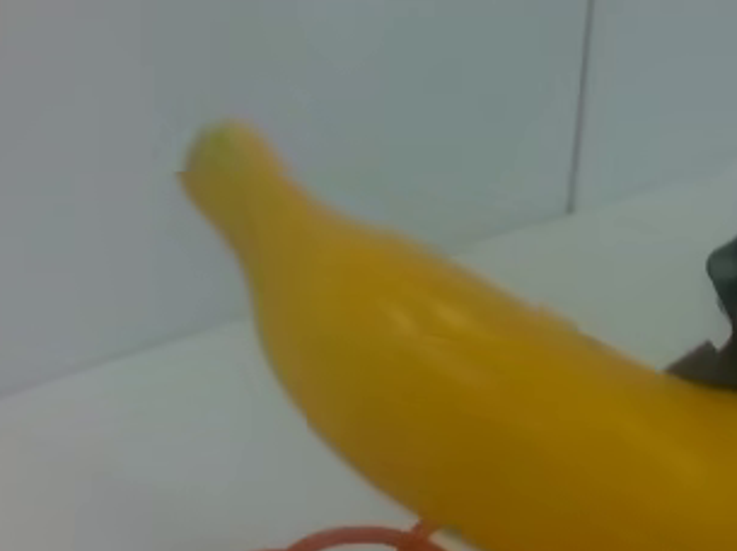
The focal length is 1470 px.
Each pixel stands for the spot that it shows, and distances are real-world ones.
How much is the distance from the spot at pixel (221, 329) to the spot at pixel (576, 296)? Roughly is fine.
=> 15 centimeters
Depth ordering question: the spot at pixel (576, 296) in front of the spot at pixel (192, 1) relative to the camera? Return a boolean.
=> false
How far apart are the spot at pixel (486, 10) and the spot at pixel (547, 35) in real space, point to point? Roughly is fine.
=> 4 centimeters
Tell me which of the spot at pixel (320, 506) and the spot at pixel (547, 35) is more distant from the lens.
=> the spot at pixel (547, 35)
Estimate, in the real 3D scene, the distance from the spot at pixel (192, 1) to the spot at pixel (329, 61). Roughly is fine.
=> 7 centimeters
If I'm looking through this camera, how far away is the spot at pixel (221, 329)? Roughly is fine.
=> 54 centimeters
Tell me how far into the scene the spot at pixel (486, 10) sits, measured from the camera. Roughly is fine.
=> 59 centimeters
